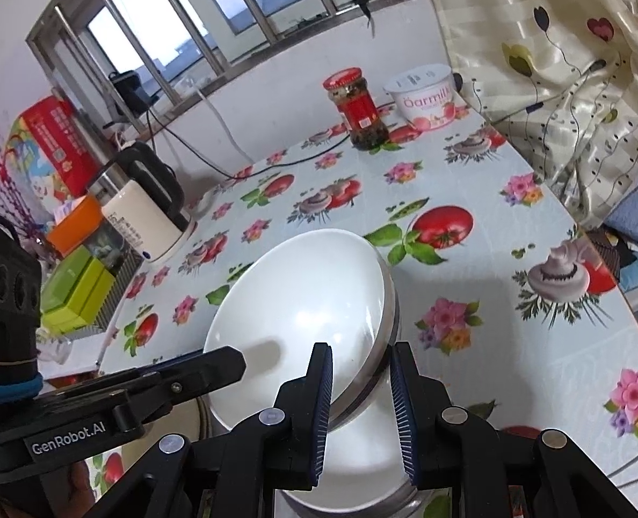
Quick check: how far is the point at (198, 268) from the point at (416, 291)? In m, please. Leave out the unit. 0.390
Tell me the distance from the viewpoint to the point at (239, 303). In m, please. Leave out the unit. 0.190
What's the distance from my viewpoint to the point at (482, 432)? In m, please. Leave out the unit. 0.065
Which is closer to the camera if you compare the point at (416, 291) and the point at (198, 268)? point at (416, 291)
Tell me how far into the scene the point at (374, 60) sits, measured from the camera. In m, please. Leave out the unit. 0.596
